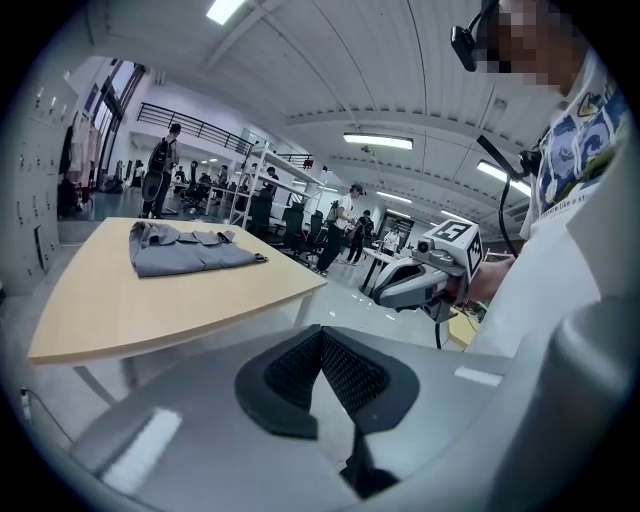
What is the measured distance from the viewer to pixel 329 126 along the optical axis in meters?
2.541

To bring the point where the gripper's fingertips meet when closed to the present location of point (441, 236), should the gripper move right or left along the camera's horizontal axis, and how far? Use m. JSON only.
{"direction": "right", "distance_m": 0.191}

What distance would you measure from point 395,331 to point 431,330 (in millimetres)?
860

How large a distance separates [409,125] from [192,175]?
4.366m

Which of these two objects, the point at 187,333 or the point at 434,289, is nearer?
the point at 434,289

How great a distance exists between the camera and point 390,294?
0.169 m

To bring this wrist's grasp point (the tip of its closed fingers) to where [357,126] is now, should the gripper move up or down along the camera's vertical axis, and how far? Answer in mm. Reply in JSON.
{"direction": "up", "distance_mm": 2127}

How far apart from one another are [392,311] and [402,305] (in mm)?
2534

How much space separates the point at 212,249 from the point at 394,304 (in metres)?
0.691

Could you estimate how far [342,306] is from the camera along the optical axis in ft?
6.574

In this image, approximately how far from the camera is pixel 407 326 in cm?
193.4

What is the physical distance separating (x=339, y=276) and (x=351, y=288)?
473 millimetres

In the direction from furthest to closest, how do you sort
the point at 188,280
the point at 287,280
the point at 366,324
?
the point at 366,324 > the point at 287,280 > the point at 188,280

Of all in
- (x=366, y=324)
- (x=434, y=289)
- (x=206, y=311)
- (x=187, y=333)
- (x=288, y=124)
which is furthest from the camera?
(x=288, y=124)

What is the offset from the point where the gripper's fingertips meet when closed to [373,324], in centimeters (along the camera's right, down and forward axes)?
(69.2, 85.7, 167.4)

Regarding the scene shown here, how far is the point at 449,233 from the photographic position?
0.202 meters

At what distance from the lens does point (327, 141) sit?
10.656ft

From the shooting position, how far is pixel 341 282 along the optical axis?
2.798m

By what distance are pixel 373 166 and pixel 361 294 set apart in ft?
10.876

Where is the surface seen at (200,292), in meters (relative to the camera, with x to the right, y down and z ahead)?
(-0.328, 0.107, 0.349)

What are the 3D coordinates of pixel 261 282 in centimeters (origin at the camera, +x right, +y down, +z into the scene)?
(-21.3, 10.5, 53.4)

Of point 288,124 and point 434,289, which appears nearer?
point 434,289

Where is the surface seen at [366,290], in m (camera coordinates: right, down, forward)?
(0.910, 0.703, 2.794)

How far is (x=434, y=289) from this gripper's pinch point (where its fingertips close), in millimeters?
158

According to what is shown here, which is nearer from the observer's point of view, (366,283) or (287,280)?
(287,280)

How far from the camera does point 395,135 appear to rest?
2.086 meters

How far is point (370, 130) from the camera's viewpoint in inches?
86.79
